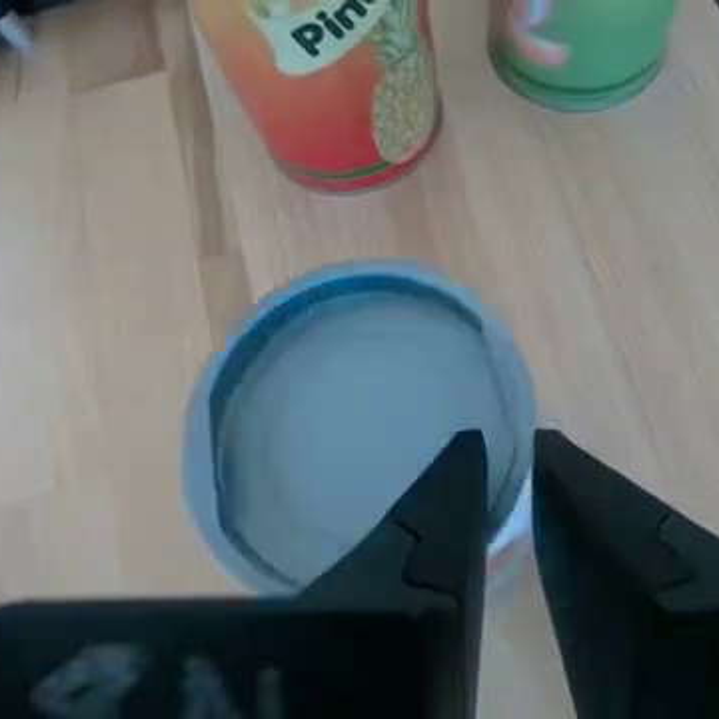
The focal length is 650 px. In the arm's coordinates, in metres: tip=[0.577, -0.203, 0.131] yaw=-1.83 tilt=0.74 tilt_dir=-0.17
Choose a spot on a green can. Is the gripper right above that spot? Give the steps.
Green can: pixel (588, 40)
Spot straight below the gripper: (510, 466)
Gap right in the picture ≈ 0.032 m
Gap up in the picture ≈ 0.150 m
Picture right, in the arm's axes = (cos(yaw), sin(yaw)) = (cos(-1.83), sin(-1.83)) = (-0.256, -0.967)
Picture up, in the arm's axes = (-sin(yaw), cos(yaw)) = (0.967, -0.256)
Move = gap right · picture right + gap up · picture up = 0.032 · (-0.256, -0.967) + 0.150 · (0.967, -0.256) = (0.137, -0.069) m
Target = tip + move = (0.577, -0.203) + (0.137, -0.069) = (0.714, -0.272) m
Distance to move = √(0.137² + (-0.069)²) = 0.153 m
Lined up (within 0.02 m)? 0.153 ≥ 0.02, so no
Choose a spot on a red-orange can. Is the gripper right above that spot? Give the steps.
Red-orange can: pixel (318, 80)
Spot straight below the gripper: (510, 466)
Gap right in the picture ≈ -0.050 m
Gap up in the picture ≈ 0.119 m
Picture right, in the arm's axes = (cos(yaw), sin(yaw)) = (cos(-1.83), sin(-1.83)) = (-0.256, -0.967)
Picture up, in the arm's axes = (-sin(yaw), cos(yaw)) = (0.967, -0.256)
Move = gap right · picture right + gap up · picture up = -0.050 · (-0.256, -0.967) + 0.119 · (0.967, -0.256) = (0.128, 0.018) m
Target = tip + move = (0.577, -0.203) + (0.128, 0.018) = (0.705, -0.185) m
Distance to move = √(0.128² + 0.018²) = 0.129 m
Lined up (within 0.02 m)? 0.129 ≥ 0.02, so no
